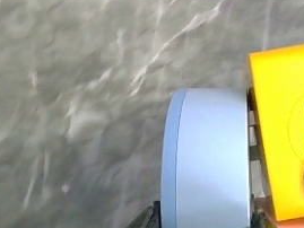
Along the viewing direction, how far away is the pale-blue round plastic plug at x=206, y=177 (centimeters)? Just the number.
13.3
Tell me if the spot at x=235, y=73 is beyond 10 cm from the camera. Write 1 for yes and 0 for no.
1
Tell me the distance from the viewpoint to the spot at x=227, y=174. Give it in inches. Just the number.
5.2
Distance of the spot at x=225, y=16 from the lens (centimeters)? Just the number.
32.3
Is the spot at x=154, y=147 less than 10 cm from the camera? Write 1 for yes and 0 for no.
0
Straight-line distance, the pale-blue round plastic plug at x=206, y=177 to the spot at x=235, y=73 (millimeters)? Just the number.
204
